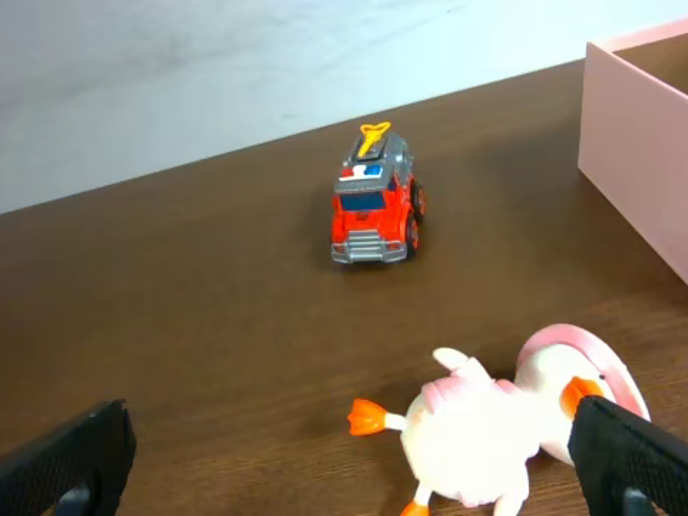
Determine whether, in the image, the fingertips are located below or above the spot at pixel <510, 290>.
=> below
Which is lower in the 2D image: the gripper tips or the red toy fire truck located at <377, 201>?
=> the gripper tips
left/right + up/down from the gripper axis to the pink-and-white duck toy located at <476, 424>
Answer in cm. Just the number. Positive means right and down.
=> [+5.1, +7.3]
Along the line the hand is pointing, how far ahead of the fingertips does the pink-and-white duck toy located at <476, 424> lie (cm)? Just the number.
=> 7.1
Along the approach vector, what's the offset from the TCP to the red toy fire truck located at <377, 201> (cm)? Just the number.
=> 23.7
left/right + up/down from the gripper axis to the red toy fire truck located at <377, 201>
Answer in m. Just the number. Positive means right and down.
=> [+0.016, +0.034]
